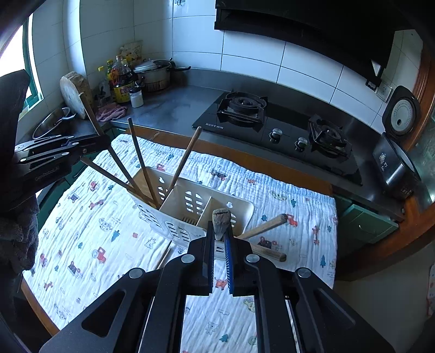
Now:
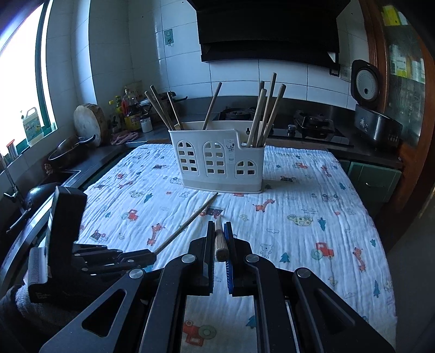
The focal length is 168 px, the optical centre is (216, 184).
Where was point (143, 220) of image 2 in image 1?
[110, 265]
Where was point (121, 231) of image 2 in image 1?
[93, 272]
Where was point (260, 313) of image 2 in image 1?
on the gripper
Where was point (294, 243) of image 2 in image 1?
[238, 326]
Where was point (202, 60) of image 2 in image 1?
[216, 27]
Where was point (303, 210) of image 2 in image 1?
hidden
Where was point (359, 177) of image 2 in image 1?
[353, 219]
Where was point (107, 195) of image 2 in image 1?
[79, 217]
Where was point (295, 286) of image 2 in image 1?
on the gripper
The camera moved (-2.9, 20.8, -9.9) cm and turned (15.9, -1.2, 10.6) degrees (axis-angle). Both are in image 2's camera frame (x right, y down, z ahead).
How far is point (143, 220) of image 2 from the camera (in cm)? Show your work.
Match in image 1: (110, 265)
Lens distortion: too large to triangulate
Depth ≈ 31.6 cm
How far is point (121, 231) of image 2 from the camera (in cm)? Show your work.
Match in image 1: (93, 272)
Lens distortion: too large to triangulate
Depth ≈ 29.2 cm
